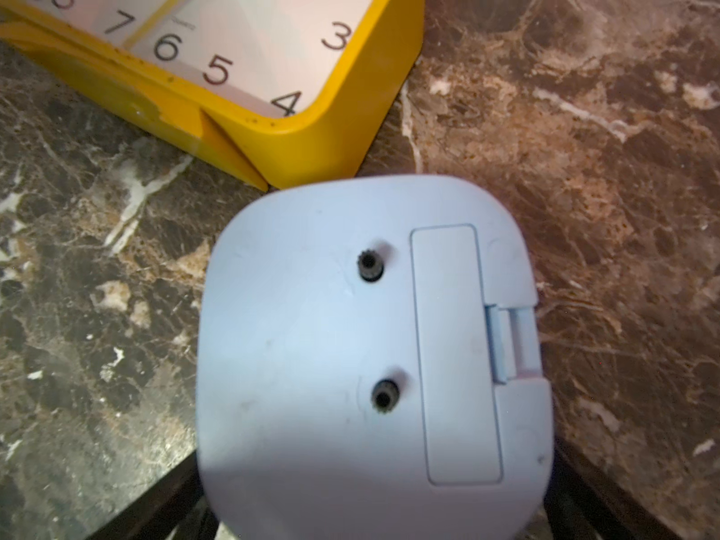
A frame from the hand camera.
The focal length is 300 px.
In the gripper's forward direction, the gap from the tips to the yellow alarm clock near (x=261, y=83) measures 2.3 in.
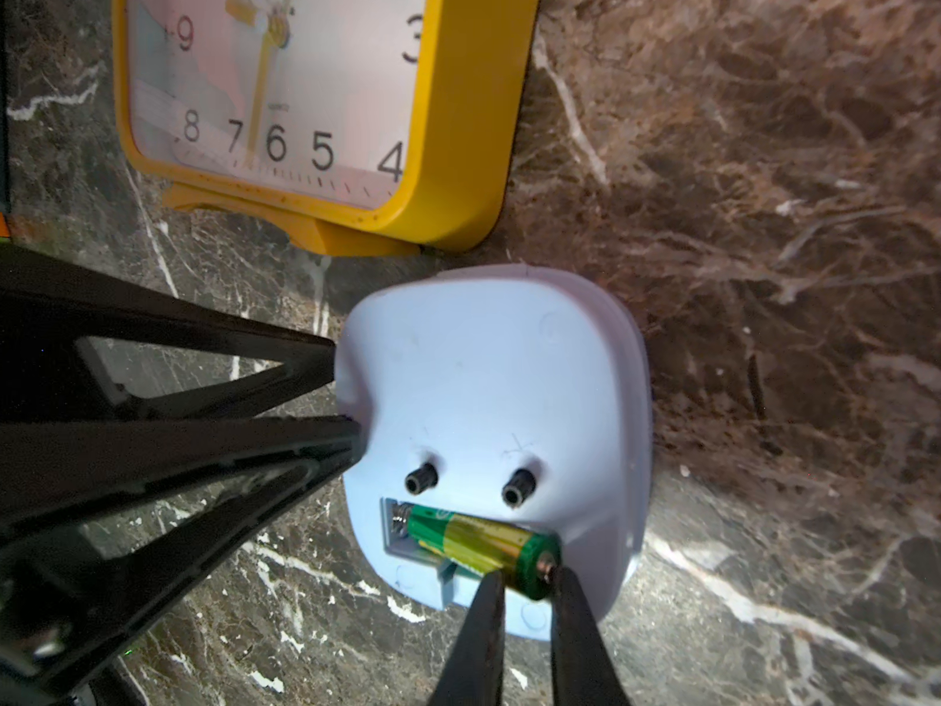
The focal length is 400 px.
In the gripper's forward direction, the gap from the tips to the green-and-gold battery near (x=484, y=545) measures 0.3 in.
